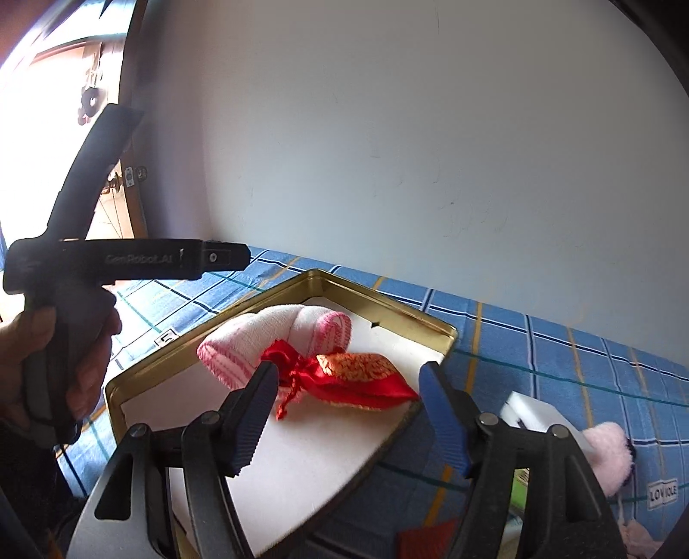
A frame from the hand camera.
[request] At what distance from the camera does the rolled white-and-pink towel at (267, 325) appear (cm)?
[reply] 22.1 cm
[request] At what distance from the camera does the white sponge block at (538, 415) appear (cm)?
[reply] 14.3 cm
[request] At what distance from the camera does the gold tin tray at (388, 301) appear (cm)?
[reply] 28.5 cm
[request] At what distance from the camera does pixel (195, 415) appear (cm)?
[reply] 19.1 cm
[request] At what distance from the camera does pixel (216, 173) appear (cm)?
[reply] 49.0 cm
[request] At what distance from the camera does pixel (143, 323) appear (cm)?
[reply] 30.3 cm
